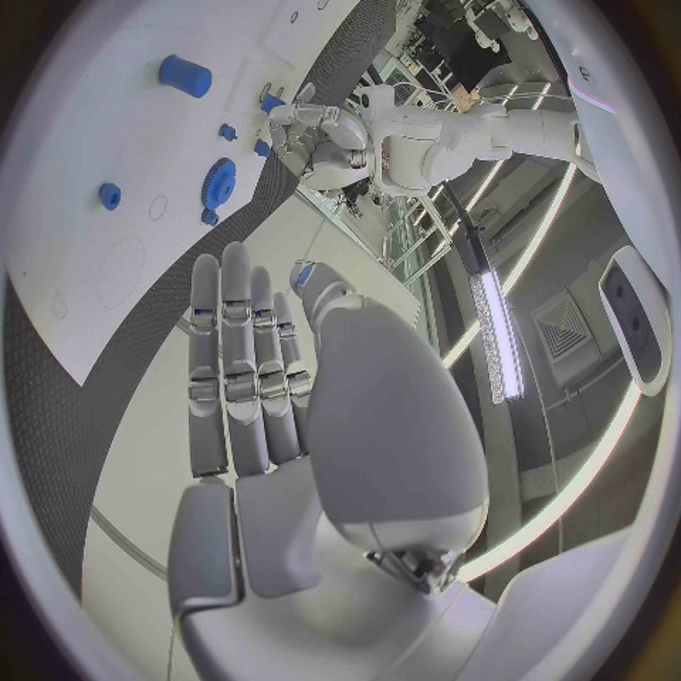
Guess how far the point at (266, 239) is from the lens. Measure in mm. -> approx. 1195 mm
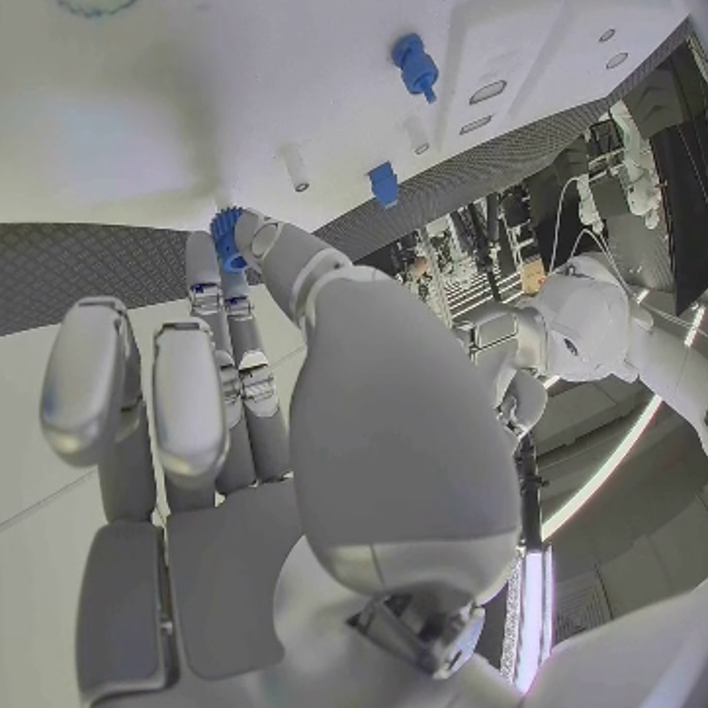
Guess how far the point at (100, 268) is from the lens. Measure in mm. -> approx. 115 mm
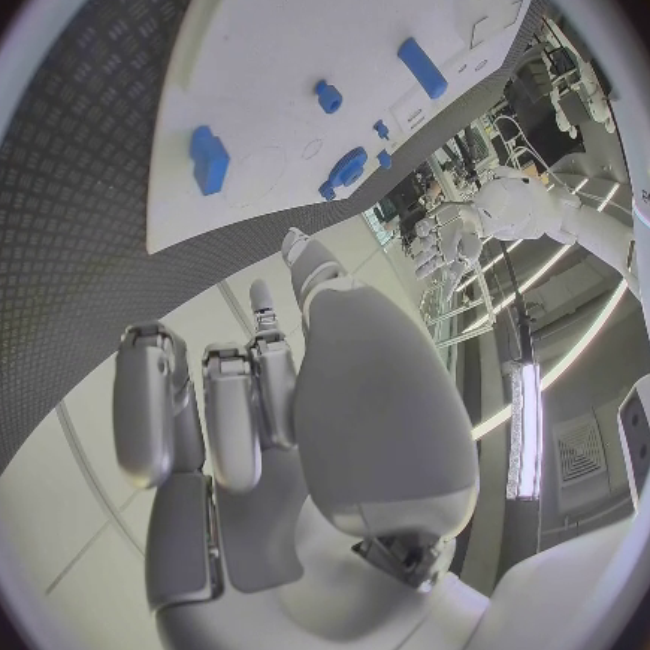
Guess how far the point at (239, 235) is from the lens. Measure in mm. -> approx. 235 mm
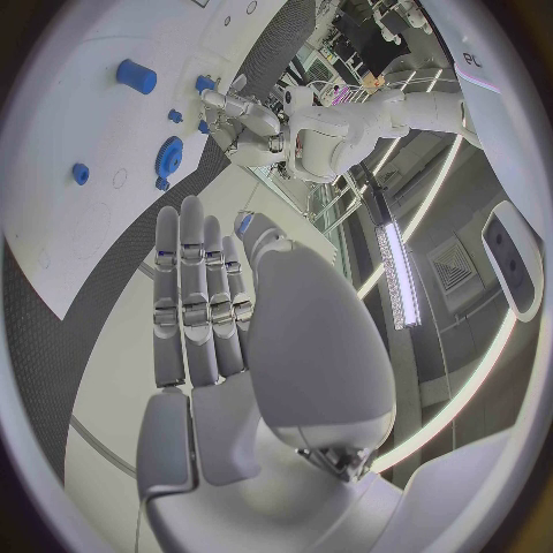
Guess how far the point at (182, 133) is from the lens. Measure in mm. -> approx. 205 mm
